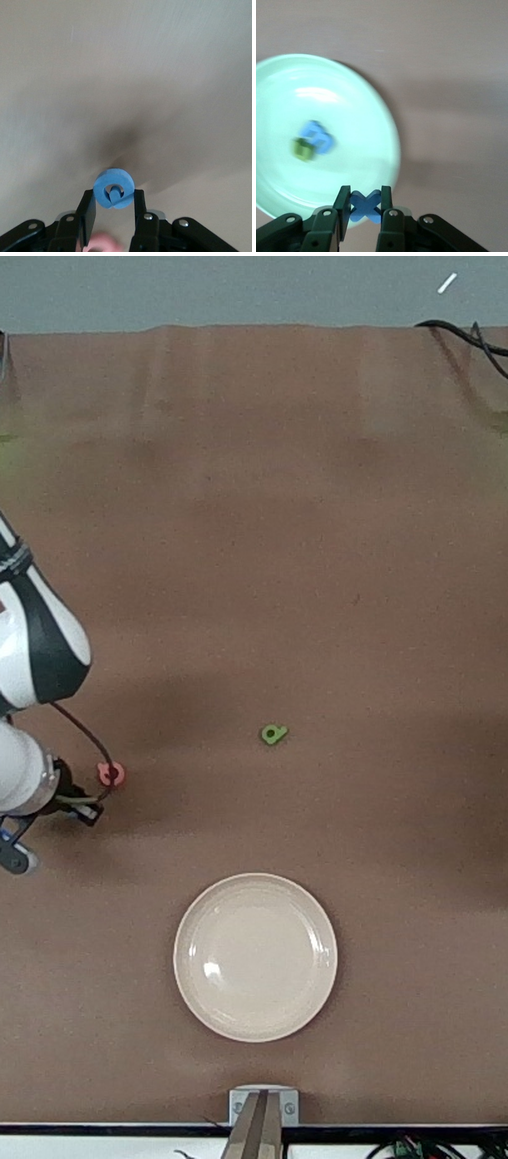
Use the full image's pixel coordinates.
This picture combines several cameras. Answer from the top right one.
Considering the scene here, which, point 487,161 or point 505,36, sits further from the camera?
point 487,161

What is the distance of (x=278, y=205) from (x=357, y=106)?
15.8 cm

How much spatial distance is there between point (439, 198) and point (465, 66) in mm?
145

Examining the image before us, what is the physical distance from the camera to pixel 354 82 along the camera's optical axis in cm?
20.0

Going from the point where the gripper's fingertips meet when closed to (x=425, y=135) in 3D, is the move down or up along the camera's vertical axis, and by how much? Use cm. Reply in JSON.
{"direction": "up", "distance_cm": 5.4}

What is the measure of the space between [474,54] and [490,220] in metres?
0.181

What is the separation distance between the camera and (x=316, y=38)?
21.3 centimetres

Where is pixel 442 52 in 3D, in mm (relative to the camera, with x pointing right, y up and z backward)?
(59, 72, -200)

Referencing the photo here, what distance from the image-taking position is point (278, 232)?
0.097 m

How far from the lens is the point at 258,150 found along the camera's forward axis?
0.244m

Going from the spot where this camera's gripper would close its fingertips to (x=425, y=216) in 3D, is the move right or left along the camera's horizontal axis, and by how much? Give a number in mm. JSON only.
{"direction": "right", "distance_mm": 38}

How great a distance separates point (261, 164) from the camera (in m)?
0.246

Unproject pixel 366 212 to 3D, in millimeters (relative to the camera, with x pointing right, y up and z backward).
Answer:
(-11, -63, -147)

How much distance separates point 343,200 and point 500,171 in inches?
6.78

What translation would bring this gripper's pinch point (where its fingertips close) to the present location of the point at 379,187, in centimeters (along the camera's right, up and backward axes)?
(1.1, -0.3, -5.8)

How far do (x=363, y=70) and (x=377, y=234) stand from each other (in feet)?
0.652

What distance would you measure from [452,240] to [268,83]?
225 millimetres

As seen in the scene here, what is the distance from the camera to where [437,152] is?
0.221 metres

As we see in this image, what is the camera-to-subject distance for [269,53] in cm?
22.4

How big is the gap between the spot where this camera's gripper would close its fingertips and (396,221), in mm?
59

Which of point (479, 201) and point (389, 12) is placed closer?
point (389, 12)

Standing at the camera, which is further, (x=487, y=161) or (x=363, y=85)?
(x=487, y=161)

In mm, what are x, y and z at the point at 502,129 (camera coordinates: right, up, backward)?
(123, -4, -207)

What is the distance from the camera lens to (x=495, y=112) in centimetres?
20.5

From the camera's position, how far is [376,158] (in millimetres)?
223
